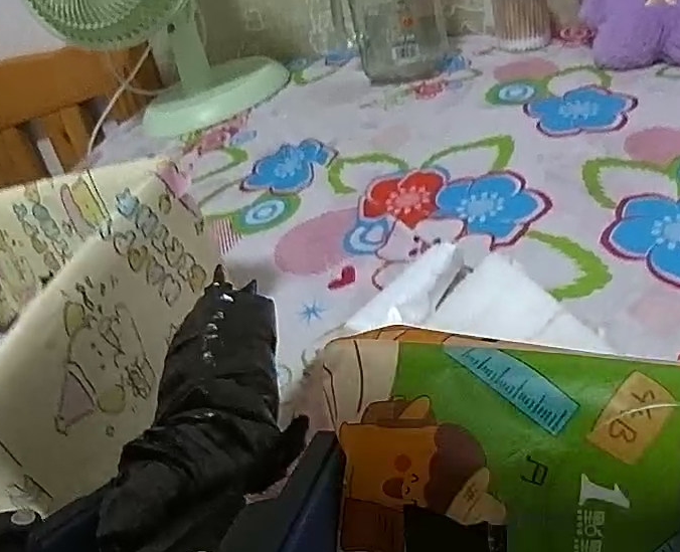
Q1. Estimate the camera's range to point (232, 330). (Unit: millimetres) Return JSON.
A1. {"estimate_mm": 192}

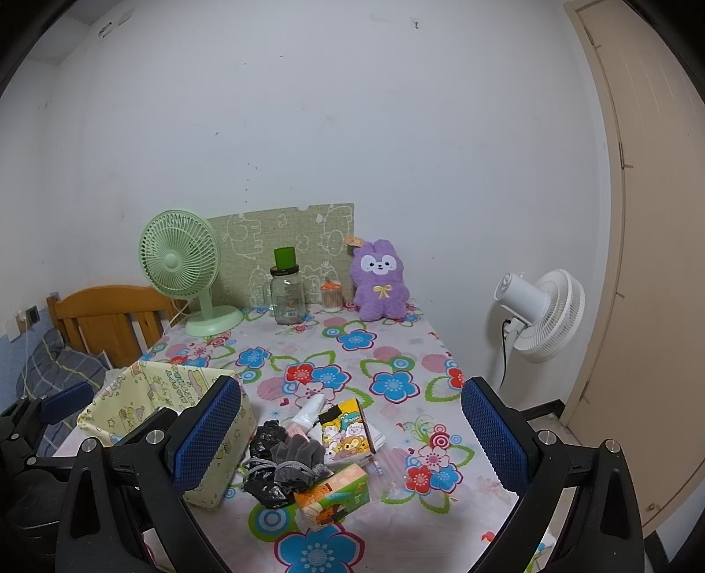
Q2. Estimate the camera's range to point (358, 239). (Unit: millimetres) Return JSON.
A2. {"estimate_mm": 740}

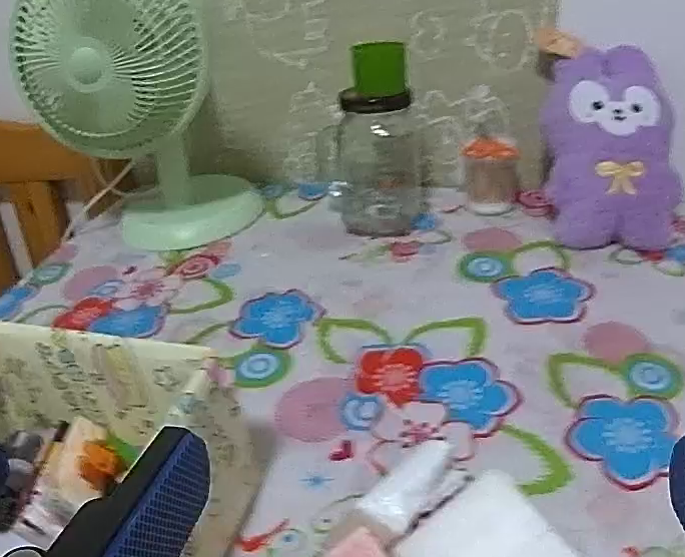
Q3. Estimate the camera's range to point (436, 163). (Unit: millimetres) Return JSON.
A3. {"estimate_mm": 720}

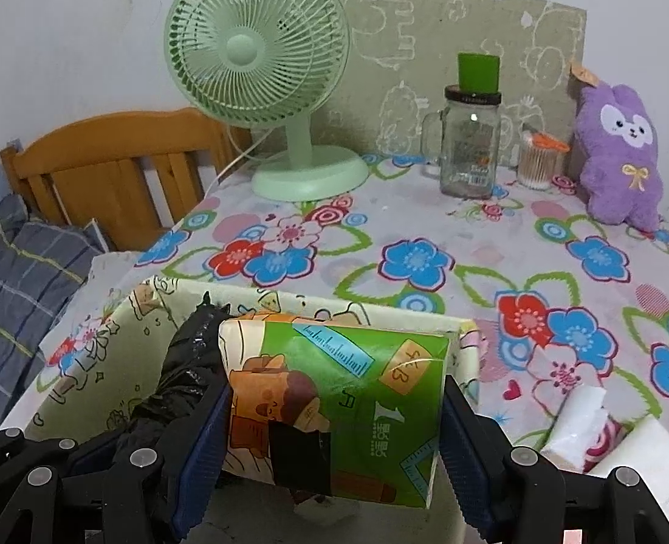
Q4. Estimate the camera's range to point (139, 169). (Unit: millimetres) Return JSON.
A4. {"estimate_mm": 755}

